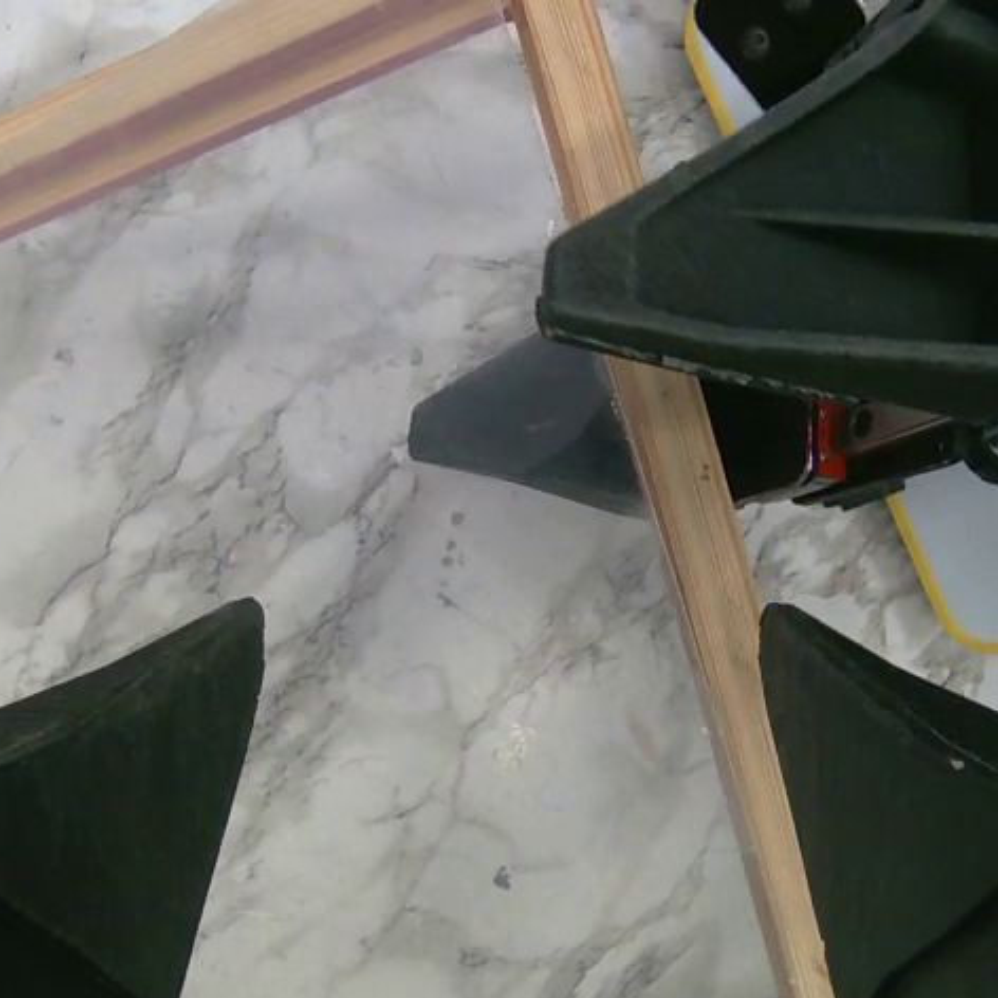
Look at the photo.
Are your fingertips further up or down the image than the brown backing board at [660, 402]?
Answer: The fingertips are further down in the image.
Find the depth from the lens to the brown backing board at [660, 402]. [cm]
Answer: Roughly 19.0 cm.
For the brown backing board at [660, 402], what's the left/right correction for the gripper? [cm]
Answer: 3.3 cm to the right, roughly.
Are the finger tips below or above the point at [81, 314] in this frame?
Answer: The finger tips appear below the point at [81, 314] in the frame.
